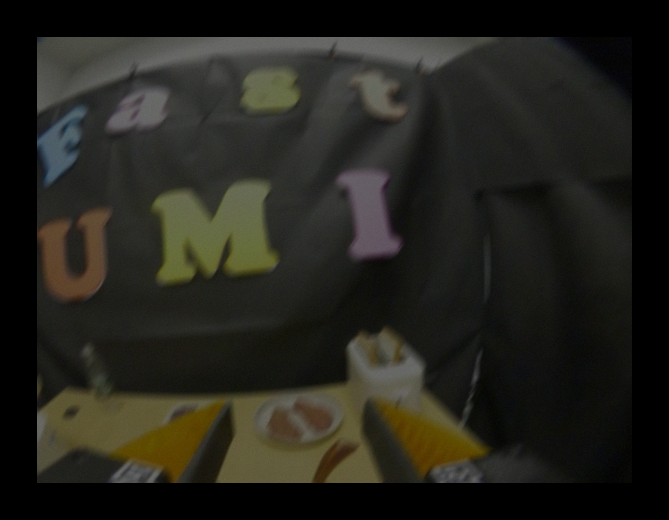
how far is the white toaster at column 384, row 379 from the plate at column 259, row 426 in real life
301 millimetres
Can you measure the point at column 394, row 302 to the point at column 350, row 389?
367 millimetres
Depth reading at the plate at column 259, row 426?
478 millimetres
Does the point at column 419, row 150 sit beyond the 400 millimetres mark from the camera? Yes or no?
yes
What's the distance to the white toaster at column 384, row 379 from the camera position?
459 millimetres
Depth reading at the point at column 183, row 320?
689 millimetres
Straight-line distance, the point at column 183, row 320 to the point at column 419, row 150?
1029 millimetres
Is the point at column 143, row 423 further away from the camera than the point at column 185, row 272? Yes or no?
no
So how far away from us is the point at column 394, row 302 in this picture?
871 millimetres
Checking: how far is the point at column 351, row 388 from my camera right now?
591 millimetres
